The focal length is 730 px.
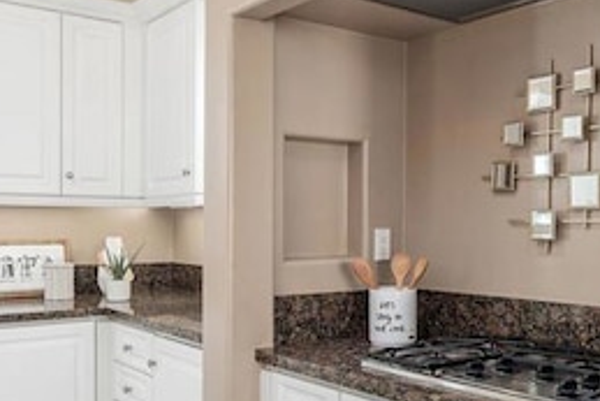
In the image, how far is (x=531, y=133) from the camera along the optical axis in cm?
208

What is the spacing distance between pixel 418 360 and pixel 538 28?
1028 mm

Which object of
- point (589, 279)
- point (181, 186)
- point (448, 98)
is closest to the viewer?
point (589, 279)

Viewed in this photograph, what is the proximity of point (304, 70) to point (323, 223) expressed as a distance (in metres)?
0.50

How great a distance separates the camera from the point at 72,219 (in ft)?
12.7

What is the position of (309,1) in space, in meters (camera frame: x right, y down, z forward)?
(0.03, -0.55, 2.04)

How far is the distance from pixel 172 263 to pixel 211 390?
6.25 ft

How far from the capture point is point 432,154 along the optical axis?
2.43m

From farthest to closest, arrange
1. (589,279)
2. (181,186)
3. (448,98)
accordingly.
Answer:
(181,186) > (448,98) > (589,279)

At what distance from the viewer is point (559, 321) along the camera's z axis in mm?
1975

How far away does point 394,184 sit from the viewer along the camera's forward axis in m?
2.51

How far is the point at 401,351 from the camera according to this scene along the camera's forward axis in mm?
1927

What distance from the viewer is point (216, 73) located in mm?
2192

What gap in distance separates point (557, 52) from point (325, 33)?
724mm

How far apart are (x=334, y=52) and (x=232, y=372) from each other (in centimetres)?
104

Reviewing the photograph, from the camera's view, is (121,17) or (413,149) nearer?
(413,149)

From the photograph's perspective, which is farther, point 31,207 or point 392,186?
point 31,207

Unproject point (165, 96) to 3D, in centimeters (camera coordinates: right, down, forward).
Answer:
(-60, -48, 347)

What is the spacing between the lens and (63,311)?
128 inches

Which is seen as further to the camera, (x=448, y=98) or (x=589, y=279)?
(x=448, y=98)

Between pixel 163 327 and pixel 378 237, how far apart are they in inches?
35.0

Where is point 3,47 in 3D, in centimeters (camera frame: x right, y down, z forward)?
(-131, -68, 346)

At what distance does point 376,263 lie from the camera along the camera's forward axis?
2.46 m
